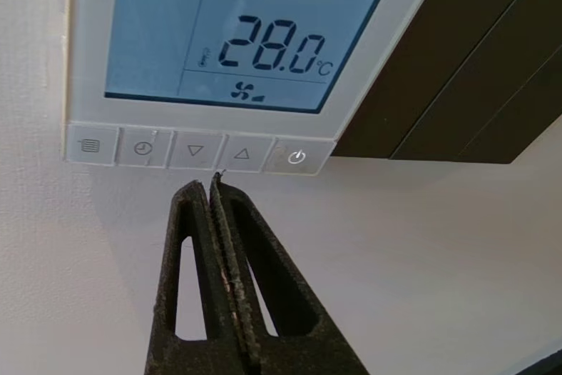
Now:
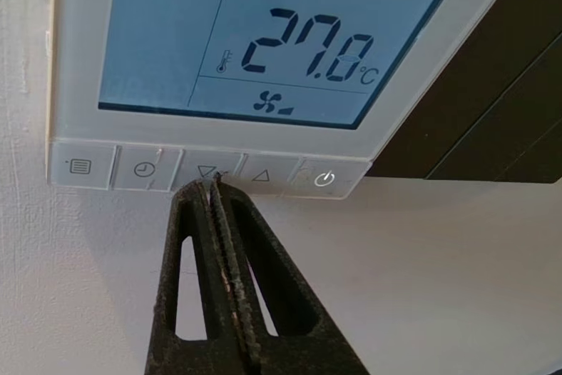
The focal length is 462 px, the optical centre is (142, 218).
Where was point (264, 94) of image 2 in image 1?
[239, 84]
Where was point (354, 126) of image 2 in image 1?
[317, 110]
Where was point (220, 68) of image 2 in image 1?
[201, 63]
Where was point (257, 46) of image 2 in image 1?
[230, 45]
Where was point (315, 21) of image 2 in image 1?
[275, 25]
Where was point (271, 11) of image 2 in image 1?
[239, 18]
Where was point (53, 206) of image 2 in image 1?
[68, 183]
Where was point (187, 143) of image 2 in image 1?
[178, 125]
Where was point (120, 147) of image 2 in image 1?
[122, 129]
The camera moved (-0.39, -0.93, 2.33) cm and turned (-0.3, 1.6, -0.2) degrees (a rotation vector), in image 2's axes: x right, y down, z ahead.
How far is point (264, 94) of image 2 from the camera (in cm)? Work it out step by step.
In image 1: (239, 84)
Lens distortion: small
Corrected for the turn = (239, 84) rotated by (0.3, -1.6, 0.2) degrees = (226, 82)
Shift in x = 226 - 264 = -38 px
Pixels from centre = 226 - 142 = 84 px
Depth = (focal length × move right - pixels from centre × move ahead) / shift = (462 × (-0.39) - 84 × 2.33) / (-38) = (-180.18 - 195.72) / (-38) = -375.9 / (-38) = 9.9 cm
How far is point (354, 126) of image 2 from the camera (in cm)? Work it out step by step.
In image 1: (317, 110)
Lens distortion: small
Corrected for the turn = (317, 110) rotated by (0.3, -1.6, 0.2) degrees = (303, 109)
Shift in x = 303 - 354 = -51 px
Pixels from centre = 303 - 142 = 161 px
Depth = (focal length × move right - pixels from centre × move ahead) / shift = (462 × (-0.39) - 161 × 2.33) / (-51) = (-180.18 - 375.13) / (-51) = -555.31 / (-51) = 10.9 cm
